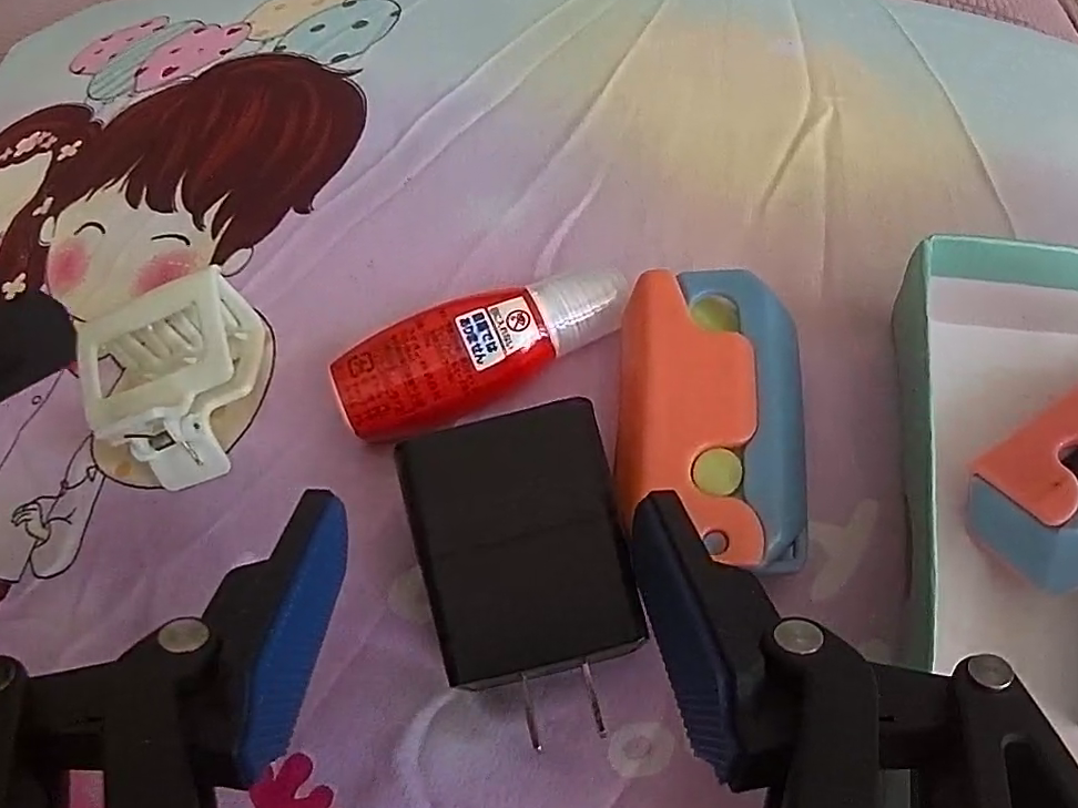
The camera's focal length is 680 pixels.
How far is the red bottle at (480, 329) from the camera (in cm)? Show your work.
Real size: about 2.4 cm
Edge pixels: (466, 296), (506, 393)
Size in the image = sqrt((506 - 466)^2 + (393 - 296)^2) = 105 px
Distance = focal length * real size / size in the image = 680 * 2.4 / 105 = 15.5 cm
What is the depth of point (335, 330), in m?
0.186
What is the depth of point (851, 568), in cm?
12.4
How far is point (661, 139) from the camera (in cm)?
20.3
